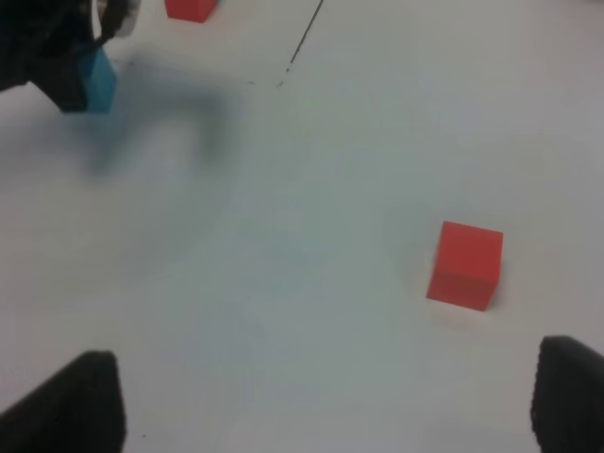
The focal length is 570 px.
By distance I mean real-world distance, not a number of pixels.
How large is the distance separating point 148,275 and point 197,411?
0.363 ft

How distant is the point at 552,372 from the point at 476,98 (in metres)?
0.462

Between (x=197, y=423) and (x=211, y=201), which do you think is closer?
(x=197, y=423)

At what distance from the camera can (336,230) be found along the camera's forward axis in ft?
1.443

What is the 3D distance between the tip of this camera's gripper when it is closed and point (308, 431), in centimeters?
24.4

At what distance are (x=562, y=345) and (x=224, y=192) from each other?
378 mm

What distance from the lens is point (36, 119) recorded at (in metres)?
0.523

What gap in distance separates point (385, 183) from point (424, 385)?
172 mm

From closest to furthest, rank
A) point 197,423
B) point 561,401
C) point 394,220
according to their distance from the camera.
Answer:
1. point 561,401
2. point 197,423
3. point 394,220

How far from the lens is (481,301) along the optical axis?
386mm

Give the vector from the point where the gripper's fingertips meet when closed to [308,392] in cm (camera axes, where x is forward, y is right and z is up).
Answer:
(24.1, 0.0, -7.3)

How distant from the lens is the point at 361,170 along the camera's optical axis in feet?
1.574

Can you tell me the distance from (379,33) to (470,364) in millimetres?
370

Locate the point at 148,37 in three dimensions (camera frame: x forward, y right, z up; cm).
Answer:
(60.1, -16.1, 19.7)

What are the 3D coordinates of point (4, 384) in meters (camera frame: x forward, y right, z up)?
(0.367, -0.189, -0.099)

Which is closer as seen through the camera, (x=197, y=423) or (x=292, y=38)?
(x=197, y=423)

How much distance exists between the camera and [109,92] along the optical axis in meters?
0.436

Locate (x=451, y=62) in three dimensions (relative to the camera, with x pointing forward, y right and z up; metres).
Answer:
(0.568, 0.145, 0.162)

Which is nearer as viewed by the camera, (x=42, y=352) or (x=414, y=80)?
(x=42, y=352)

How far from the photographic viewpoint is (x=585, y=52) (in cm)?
57.5

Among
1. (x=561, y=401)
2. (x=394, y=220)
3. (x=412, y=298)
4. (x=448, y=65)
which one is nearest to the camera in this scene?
(x=561, y=401)

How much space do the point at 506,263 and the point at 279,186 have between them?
0.184m

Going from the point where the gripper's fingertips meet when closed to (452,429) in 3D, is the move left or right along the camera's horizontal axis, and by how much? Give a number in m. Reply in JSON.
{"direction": "right", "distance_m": 0.086}

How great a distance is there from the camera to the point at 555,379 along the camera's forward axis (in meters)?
0.110

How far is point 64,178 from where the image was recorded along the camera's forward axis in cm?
47.7

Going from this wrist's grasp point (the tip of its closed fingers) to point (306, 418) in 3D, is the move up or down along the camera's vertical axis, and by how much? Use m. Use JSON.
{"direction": "down", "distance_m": 0.086}

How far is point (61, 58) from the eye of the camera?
1.219 ft
